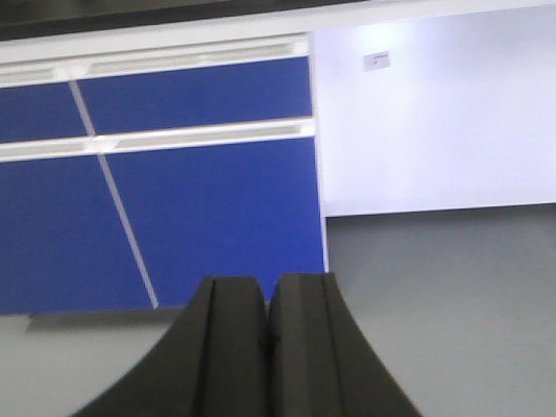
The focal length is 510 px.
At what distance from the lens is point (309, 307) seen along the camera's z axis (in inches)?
4.04

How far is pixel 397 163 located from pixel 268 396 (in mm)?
1270

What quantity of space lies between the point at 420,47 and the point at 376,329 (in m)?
0.63

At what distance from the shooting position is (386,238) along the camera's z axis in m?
1.38

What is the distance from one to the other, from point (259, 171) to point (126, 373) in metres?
0.85

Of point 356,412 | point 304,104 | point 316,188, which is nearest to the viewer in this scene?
point 356,412

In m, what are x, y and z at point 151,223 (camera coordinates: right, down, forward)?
(-0.250, 0.030, 1.019)

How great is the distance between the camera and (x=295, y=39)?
30.20 inches

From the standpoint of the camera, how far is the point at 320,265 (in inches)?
42.42

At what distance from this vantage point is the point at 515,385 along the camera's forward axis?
102.4cm

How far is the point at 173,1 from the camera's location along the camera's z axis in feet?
2.45

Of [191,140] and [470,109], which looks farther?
[470,109]

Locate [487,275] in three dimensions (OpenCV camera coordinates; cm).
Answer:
(49.5, 15.8, 124.1)

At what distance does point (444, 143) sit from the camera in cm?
126.5

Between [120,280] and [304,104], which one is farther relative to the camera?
[120,280]

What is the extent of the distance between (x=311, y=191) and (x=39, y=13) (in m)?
0.54

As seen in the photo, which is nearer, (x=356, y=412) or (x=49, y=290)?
(x=356, y=412)

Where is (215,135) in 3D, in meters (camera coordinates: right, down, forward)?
(-0.108, -0.128, 0.884)

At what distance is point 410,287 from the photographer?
1243 millimetres

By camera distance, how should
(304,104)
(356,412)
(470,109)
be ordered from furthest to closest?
(470,109) > (304,104) > (356,412)

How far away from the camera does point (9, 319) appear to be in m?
1.31

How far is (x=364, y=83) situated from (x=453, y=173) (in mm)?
348

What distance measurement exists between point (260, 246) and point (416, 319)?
0.40 metres
